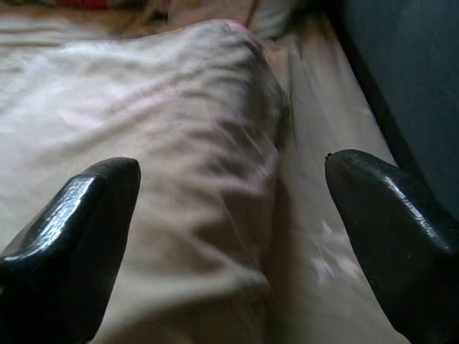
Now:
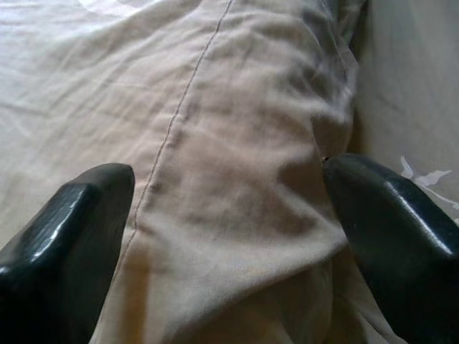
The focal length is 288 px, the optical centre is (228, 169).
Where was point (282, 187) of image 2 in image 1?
[196, 239]
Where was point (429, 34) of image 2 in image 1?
[337, 126]
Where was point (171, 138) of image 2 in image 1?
hidden
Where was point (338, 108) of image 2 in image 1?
[252, 184]
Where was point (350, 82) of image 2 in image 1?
[268, 164]
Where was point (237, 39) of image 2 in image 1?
[171, 139]
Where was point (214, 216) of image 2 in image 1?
[142, 260]
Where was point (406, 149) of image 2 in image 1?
[325, 213]
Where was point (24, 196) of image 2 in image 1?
hidden
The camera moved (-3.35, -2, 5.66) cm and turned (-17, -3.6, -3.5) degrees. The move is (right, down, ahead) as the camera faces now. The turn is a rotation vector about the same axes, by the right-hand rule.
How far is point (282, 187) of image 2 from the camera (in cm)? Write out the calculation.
Same point in image 1: (196, 239)
Lens distortion: small
With the camera's turn undone = (196, 239) rotated by (17, 3.6, 3.5) degrees = (213, 151)
Disparity in x = 213 - 282 = -69 px
Pixels from centre = 213 - 228 = -15 px
Depth = (focal length * move right - pixels from centre * move ahead) / disparity = (288 * (-3.35) - (-15) * 5.66) / (-69) = (-964.8 - (-84.9)) / (-69) = -879.9 / (-69) = 12.8 cm
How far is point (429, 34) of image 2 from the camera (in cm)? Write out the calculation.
Same point in image 1: (337, 126)
Lens distortion: small
With the camera's turn undone = (337, 126) rotated by (17, 3.6, 3.5) degrees = (375, 38)
Disparity in x = 375 - 429 = -54 px
Pixels from centre = 375 - 228 = 147 px
Depth = (focal length * move right - pixels from centre * move ahead) / disparity = (288 * (-3.35) - 147 * 5.66) / (-54) = (-964.8 - 832.02) / (-54) = -1796.82 / (-54) = 33.3 cm
